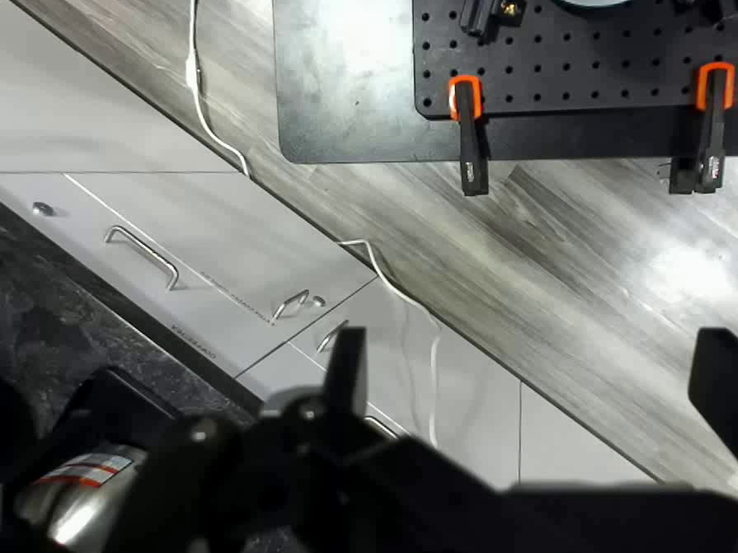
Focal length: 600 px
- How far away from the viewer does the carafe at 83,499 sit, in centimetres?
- The carafe at 83,499 is at a depth of 59.1cm.
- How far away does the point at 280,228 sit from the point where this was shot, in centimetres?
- Relative to the camera, the point at 280,228 sits at a depth of 136.7cm.
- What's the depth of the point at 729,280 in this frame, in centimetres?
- The depth of the point at 729,280 is 139.6cm.
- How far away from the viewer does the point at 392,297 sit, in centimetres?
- Along the camera's viewing axis, the point at 392,297 is 140.4cm out.
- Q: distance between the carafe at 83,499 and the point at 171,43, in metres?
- The real-world distance between the carafe at 83,499 and the point at 171,43 is approximately 1.328m.
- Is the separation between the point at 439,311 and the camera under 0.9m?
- nope
